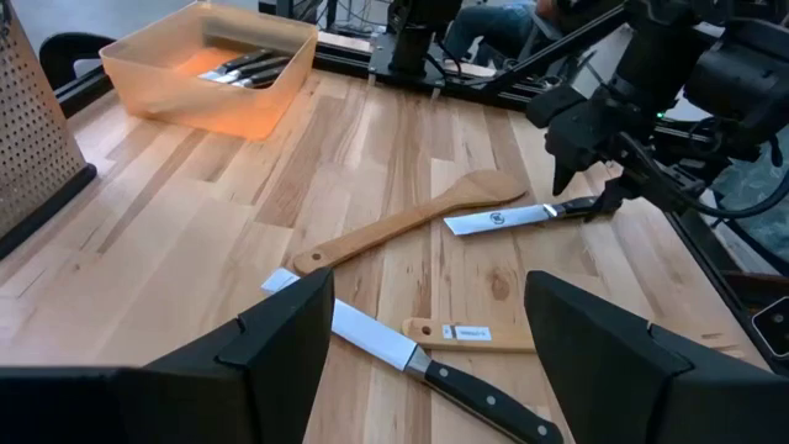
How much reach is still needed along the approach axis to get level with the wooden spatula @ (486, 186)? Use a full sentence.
The remaining forward travel before the fingers are even with the wooden spatula @ (486, 186) is 374 millimeters.
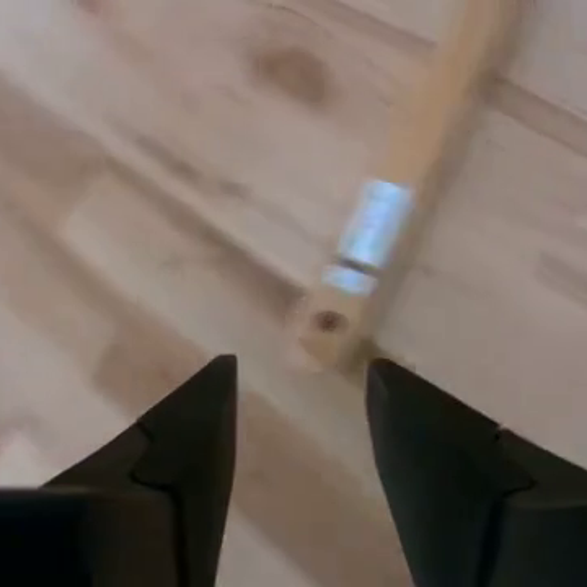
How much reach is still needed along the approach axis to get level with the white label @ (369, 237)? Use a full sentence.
The remaining forward travel before the fingers are even with the white label @ (369, 237) is 93 millimeters.
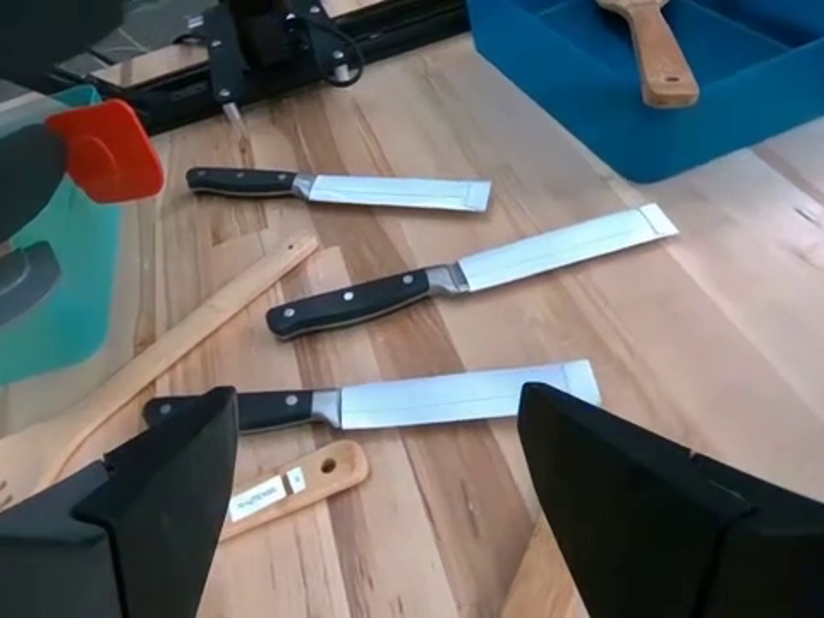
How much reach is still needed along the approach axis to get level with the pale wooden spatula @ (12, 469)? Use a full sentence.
The remaining forward travel before the fingers are even with the pale wooden spatula @ (12, 469) is 168 millimeters.
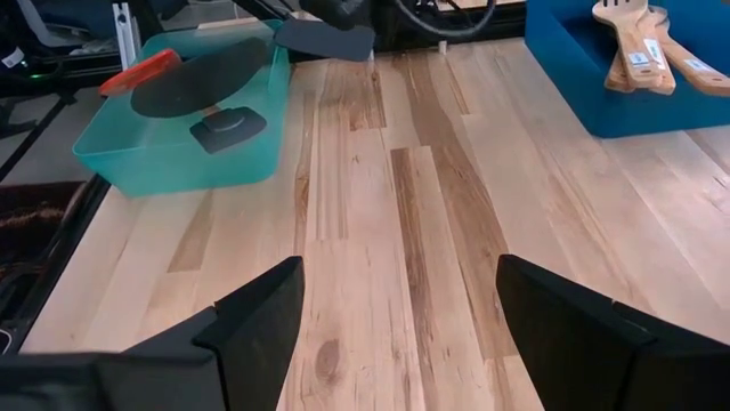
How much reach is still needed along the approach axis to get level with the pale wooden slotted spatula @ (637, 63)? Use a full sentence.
The remaining forward travel before the fingers are even with the pale wooden slotted spatula @ (637, 63) is 259 millimeters.
